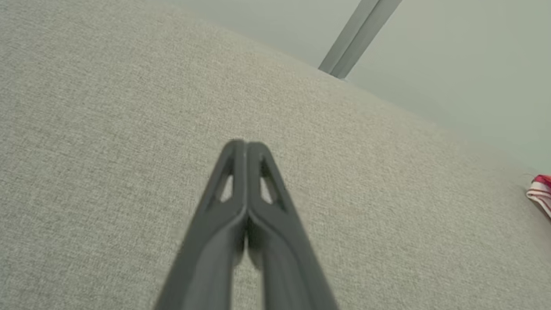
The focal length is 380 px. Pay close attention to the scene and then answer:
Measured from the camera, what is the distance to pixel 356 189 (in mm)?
308

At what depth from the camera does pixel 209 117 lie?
284mm

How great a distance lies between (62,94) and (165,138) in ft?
0.24

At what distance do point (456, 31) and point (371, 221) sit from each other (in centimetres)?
61.7

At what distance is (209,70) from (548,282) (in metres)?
0.35

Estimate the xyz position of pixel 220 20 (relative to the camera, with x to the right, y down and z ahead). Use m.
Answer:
(-0.105, -0.257, 0.708)

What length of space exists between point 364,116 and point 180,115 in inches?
8.69

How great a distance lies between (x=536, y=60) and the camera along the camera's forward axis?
2.646 feet

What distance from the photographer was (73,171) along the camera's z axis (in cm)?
20.0

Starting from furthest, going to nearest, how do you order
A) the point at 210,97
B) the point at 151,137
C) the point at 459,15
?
the point at 459,15 > the point at 210,97 > the point at 151,137

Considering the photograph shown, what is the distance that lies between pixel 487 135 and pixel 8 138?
0.96 meters

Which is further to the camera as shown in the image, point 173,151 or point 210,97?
point 210,97

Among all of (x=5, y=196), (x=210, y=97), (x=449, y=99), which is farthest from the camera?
(x=449, y=99)

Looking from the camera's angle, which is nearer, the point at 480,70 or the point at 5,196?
the point at 5,196

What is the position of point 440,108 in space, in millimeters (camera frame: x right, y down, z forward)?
(359, -104, 870)

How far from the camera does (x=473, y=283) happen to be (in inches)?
11.76

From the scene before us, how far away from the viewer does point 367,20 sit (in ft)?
2.40

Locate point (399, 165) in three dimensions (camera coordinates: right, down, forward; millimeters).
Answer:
(114, 9, 367)

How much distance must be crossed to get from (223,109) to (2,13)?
18.3 centimetres

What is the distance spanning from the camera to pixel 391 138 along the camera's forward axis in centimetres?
40.6

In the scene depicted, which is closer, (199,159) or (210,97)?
(199,159)

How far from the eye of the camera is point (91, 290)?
0.553 feet

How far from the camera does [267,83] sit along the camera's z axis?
14.46 inches
